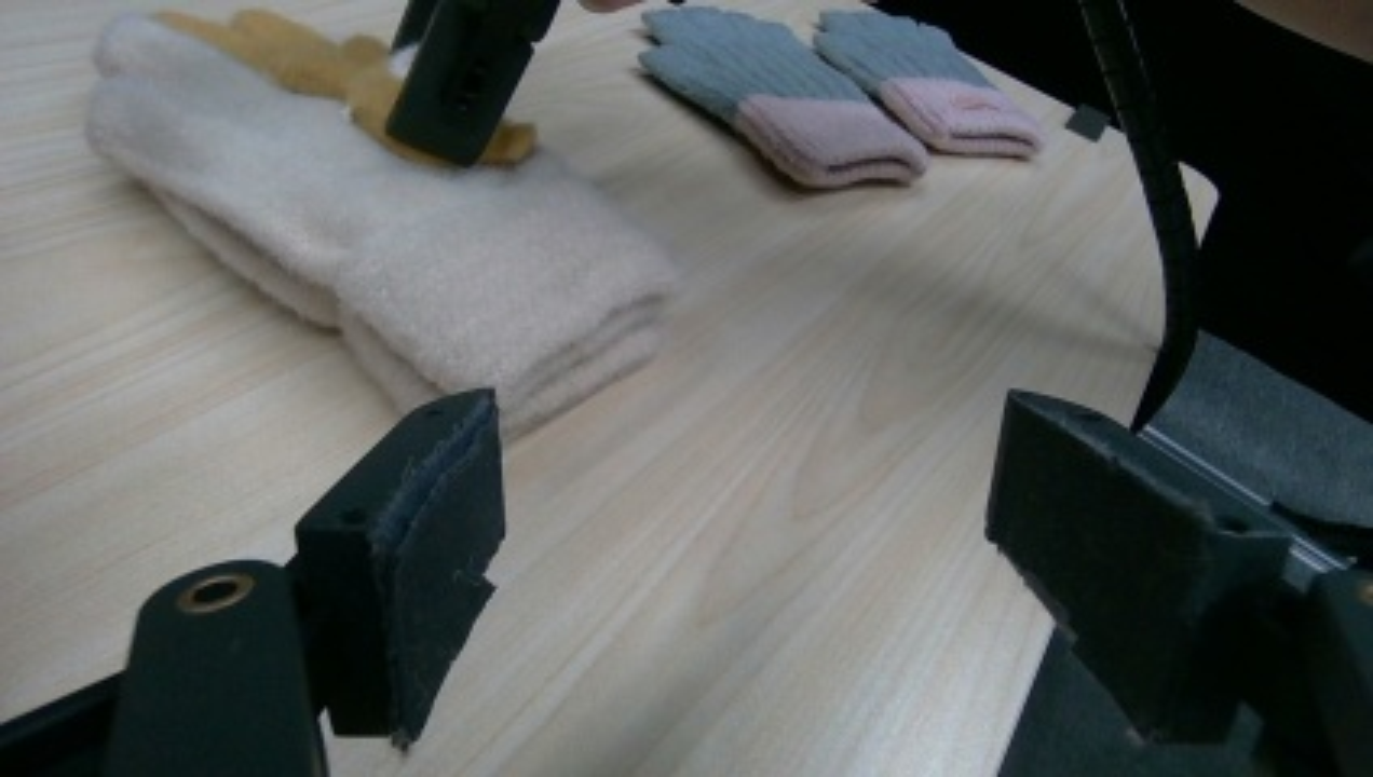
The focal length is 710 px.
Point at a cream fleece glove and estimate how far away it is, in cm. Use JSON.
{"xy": [406, 244], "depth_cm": 17.0}
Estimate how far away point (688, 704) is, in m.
0.147
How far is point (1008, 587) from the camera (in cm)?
18.5
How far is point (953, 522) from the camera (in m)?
0.196
